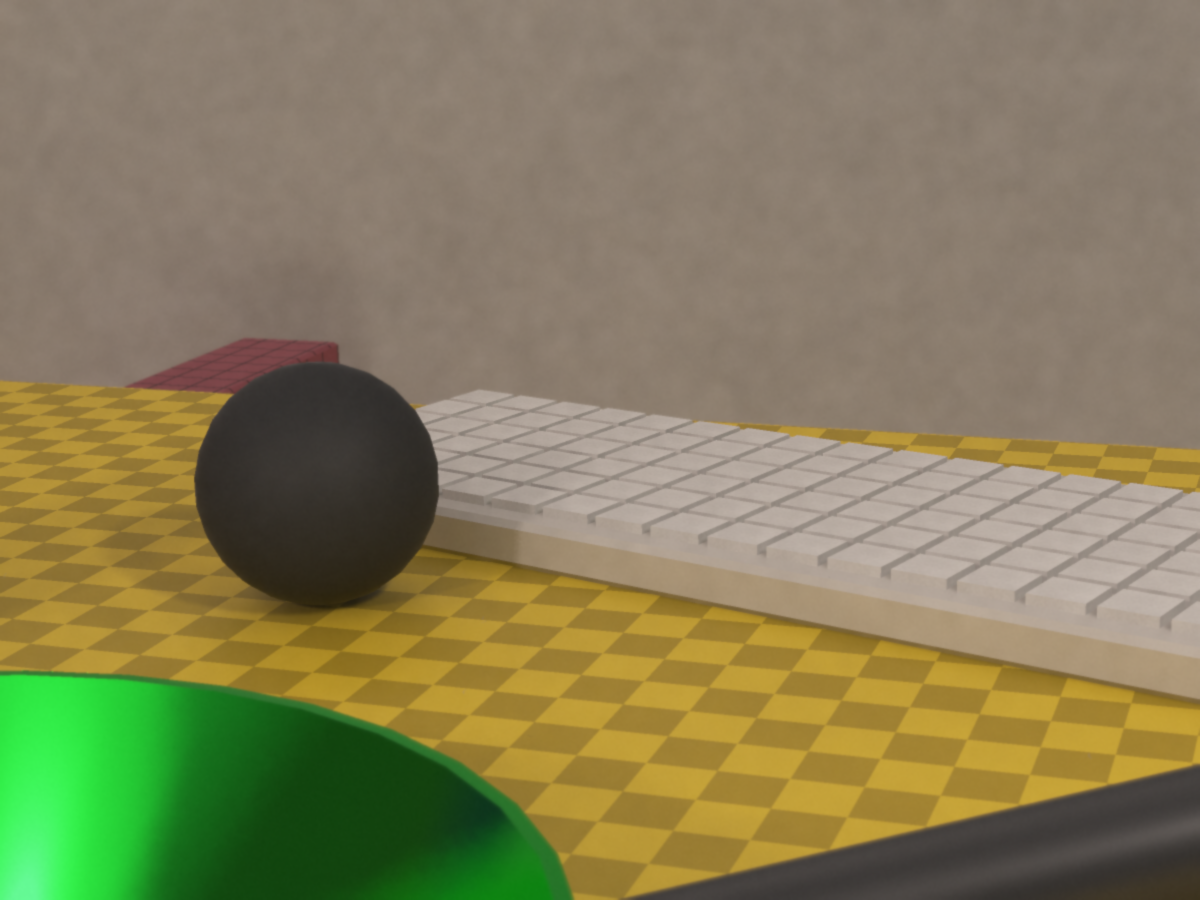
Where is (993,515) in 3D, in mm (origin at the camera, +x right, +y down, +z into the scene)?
(110, 18, 611)

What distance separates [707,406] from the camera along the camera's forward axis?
9.020ft

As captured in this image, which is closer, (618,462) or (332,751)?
(332,751)

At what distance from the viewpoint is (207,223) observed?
8.762 ft

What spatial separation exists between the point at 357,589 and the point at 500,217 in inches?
83.51

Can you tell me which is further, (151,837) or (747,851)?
(747,851)

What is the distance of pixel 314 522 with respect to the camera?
1.860 ft

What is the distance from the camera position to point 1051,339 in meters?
2.743

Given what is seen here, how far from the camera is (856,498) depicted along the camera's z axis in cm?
63.5

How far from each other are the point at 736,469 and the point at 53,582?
20.6 cm

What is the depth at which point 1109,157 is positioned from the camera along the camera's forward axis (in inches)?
105.86

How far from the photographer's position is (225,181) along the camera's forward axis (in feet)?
8.724

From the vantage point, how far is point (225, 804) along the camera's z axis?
15.78 inches

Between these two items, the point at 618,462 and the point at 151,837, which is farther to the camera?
the point at 618,462

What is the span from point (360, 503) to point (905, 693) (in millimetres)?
150

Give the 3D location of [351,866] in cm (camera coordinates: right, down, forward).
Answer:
(-4.3, 7.3, 37.9)

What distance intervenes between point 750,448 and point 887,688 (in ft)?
0.570

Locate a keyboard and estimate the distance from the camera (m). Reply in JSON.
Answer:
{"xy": [832, 535], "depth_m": 0.597}
